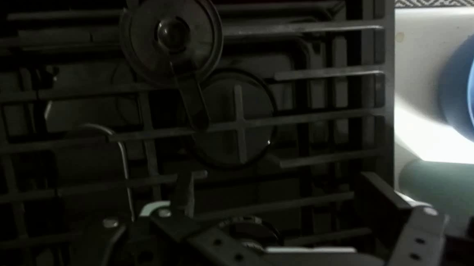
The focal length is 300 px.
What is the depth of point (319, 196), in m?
0.395
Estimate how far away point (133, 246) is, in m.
0.110
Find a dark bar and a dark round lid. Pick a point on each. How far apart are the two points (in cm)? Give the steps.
Dark bar: pixel (362, 69), depth ~ 36.1 cm
Dark round lid: pixel (171, 28), depth ~ 30.3 cm
Gap across the image ~ 22.2 cm
Depth gap = 36.1 - 30.3 = 5.8 cm
Total distance = sqrt(gap across the image**2 + depth gap**2) = sqrt(22.2**2 + 5.8**2) = 22.9 cm
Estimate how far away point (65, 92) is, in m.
0.307
